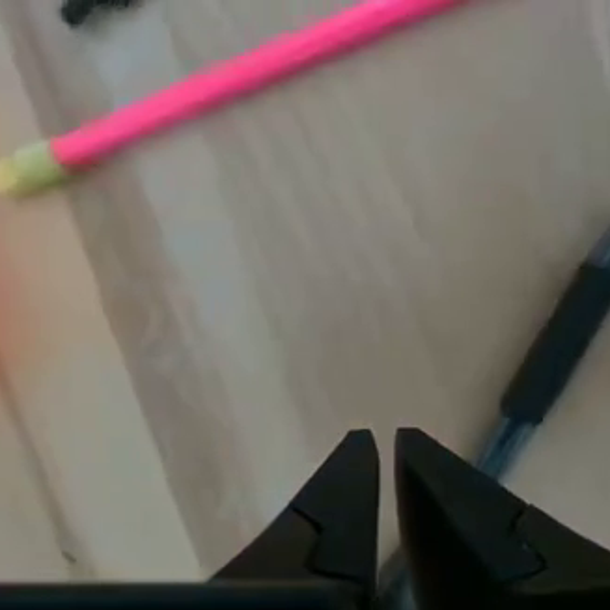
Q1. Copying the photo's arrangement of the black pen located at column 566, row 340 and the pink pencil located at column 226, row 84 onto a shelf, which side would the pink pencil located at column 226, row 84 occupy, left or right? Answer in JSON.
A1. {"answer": "left"}

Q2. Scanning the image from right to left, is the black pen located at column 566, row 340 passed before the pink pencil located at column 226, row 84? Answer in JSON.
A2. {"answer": "yes"}

